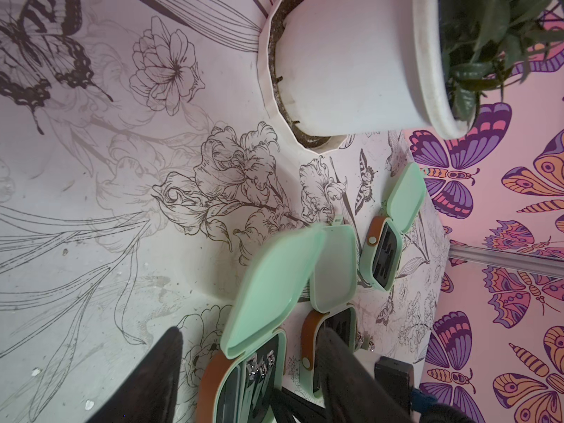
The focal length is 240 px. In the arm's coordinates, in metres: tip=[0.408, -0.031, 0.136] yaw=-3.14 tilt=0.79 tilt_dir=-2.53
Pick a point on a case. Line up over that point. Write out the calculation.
Case: pixel (377, 268)
Where the gripper would land: (153, 269)
Offset right in the picture ~ 0.379 m
Offset up in the picture ~ -0.066 m
Picture right, in the arm's axes = (cos(yaw), sin(yaw)) = (cos(-3.14), sin(-3.14)) = (-1.000, -0.002)
Picture up, in the arm's axes = (-sin(yaw), cos(yaw)) = (0.002, -1.000)
Move = offset right * picture right + offset up * picture up = 0.379 * (-1.000, -0.002) + (-0.066) * (0.002, -1.000) = (-0.379, 0.065) m
New position = tip + move = (0.408, -0.031) + (-0.379, 0.065) = (0.029, 0.034) m
Distance to move = sqrt((-0.379)**2 + 0.065**2) = 0.385 m
Already lined up (within 0.02 m)? 0.385 >= 0.02, so no
